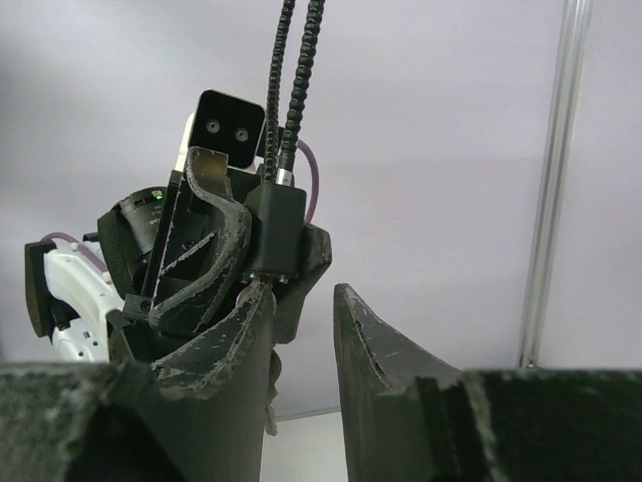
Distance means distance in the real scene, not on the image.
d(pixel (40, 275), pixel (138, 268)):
25.5cm
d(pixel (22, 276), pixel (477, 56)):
84.1cm
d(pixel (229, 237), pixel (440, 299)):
80.5cm
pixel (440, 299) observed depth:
88.7cm
